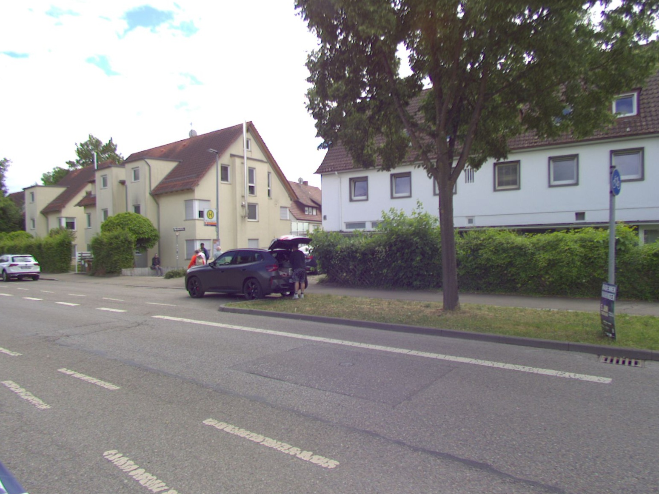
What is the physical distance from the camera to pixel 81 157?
55.1m

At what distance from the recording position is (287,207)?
123ft

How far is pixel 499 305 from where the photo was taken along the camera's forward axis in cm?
1092

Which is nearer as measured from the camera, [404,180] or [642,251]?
[642,251]

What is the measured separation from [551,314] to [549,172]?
13.8 metres

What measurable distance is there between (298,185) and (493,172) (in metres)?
45.9

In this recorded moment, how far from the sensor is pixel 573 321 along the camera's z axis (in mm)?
8453

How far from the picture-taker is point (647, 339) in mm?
6504

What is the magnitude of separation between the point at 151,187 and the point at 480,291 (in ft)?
88.1

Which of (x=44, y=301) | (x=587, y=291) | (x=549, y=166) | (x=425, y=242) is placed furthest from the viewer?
(x=549, y=166)

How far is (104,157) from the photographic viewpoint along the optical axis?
56.9 metres

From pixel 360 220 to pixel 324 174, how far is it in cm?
364

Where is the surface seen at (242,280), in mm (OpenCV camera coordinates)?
(-2747, 1021, 13299)

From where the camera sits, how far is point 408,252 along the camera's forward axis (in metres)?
14.1

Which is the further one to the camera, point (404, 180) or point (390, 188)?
point (404, 180)

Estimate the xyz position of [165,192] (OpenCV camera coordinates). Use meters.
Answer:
(-12.08, -3.92, 31.09)

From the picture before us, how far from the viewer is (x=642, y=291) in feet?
35.5

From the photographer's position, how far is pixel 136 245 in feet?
95.8

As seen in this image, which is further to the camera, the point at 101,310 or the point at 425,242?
the point at 425,242

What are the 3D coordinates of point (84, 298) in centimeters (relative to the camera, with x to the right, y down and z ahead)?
(-945, 192, 1617)

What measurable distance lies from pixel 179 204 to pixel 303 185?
38.2 meters

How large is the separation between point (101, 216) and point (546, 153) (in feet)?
110

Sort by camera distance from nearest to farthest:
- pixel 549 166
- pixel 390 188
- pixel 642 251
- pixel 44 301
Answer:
1. pixel 642 251
2. pixel 44 301
3. pixel 549 166
4. pixel 390 188
